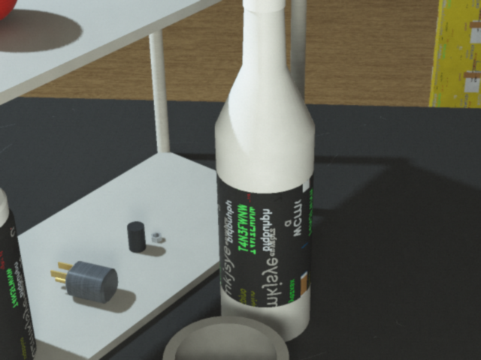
[request] Looking at this photo, what's the depth of the cap near 136,237?
(A) 88.1cm (B) 44.3cm (C) 22.3cm
[reply] (A)
[request] What's the camera's distance to the bottle near 265,182?
(A) 130.4cm (B) 70.8cm (C) 38.4cm (D) 20.8cm
[reply] (B)
[request] What's the z-distance of the charger near 88,280 from the camera?
(A) 81.6cm (B) 50.0cm
[reply] (A)
[request] Does point 416,156 appear deeper in the image than point 311,25?
(A) No (B) Yes
[reply] (A)
[request] How far does the camera sit from point 170,54?
(A) 742.5cm (B) 318.6cm (C) 486.3cm
[reply] (B)
[request] I need to know which is nearer the camera, point 76,76 or point 191,246.
(A) point 191,246 (B) point 76,76
[reply] (A)
[request] What distance separates point 337,24 from the camera?
(A) 337.7cm (B) 684.3cm
[reply] (A)
[request] How far away from the viewer does point 288,127 sit?
(A) 69.5cm (B) 140.7cm (C) 34.4cm (D) 17.0cm
[reply] (A)
